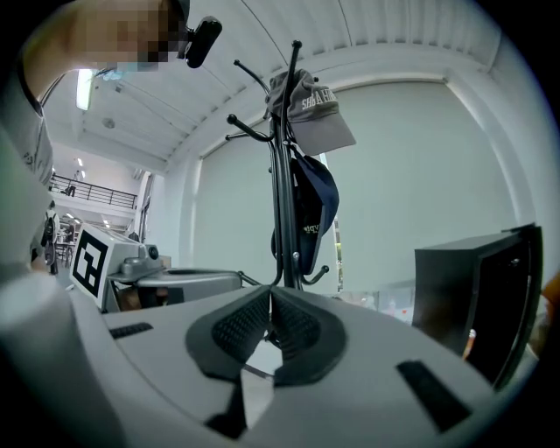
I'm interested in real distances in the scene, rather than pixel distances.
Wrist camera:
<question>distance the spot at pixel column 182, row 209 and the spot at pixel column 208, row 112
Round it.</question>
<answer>about 5 feet</answer>
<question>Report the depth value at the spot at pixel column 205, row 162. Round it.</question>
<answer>about 6 feet</answer>
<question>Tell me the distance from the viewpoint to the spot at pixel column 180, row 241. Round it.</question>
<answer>about 5 feet</answer>
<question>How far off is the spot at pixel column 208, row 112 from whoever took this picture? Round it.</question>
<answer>about 5 feet</answer>
